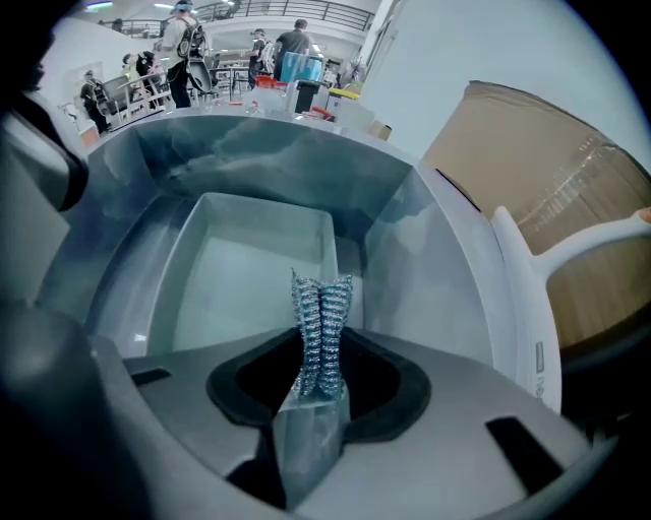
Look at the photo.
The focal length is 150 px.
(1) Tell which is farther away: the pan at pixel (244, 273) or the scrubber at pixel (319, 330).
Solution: The pan.
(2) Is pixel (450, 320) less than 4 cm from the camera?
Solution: No.
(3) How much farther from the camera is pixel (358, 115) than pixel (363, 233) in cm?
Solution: 42.6 cm.
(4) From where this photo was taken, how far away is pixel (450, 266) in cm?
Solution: 8.0 cm.
